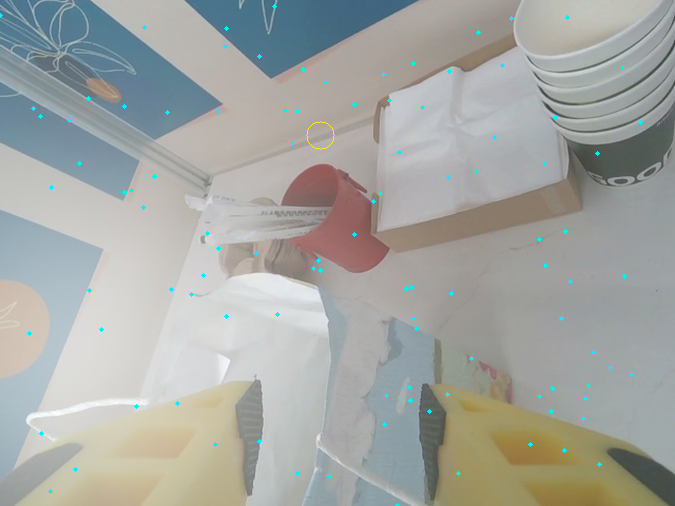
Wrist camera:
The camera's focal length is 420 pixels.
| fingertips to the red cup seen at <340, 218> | 367 millimetres |
